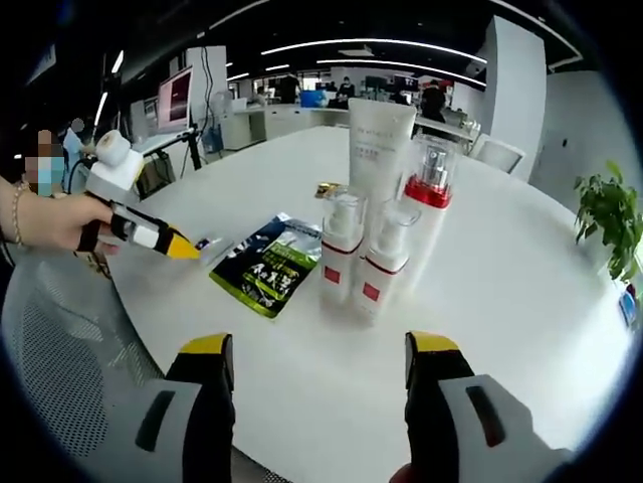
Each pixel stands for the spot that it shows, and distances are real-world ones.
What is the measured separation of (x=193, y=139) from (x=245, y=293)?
2.675 feet

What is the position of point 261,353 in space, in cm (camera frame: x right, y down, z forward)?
(-5.3, 10.4, 17.5)

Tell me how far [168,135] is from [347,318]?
811 mm

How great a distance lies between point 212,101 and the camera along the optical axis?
294.8 cm

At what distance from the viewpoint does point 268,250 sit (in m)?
0.279

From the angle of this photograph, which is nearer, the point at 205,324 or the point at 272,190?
the point at 205,324

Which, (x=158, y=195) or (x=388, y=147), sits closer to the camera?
(x=388, y=147)

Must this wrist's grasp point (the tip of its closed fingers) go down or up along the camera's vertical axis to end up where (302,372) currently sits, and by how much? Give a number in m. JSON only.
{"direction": "down", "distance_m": 0.059}

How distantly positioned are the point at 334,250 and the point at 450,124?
3.718m

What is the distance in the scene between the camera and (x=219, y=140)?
10.935ft

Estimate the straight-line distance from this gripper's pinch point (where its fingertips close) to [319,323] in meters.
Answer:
0.080

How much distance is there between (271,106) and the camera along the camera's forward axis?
303.9cm

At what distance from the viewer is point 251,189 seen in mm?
442

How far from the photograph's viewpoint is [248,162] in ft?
1.963

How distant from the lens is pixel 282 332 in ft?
0.637

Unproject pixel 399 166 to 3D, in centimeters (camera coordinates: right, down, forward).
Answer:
(6.5, -6.1, 15.6)

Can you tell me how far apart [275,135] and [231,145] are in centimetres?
108.3

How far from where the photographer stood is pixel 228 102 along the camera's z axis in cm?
284.0

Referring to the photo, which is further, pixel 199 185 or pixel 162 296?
pixel 199 185

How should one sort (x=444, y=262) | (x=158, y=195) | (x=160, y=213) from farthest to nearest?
(x=158, y=195), (x=160, y=213), (x=444, y=262)

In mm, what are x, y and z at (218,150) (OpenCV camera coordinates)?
(-1865, -1716, 3403)

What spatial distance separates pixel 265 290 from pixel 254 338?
0.194 ft

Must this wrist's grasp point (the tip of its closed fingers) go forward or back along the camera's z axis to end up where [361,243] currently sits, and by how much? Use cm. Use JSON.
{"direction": "forward", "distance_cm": 4.2}

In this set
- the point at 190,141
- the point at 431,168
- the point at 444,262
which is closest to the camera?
the point at 431,168

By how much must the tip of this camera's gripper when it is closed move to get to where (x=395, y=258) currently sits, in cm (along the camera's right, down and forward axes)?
(4.1, -4.5, 1.1)

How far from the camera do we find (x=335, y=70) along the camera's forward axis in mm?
4127

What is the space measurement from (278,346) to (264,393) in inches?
1.95
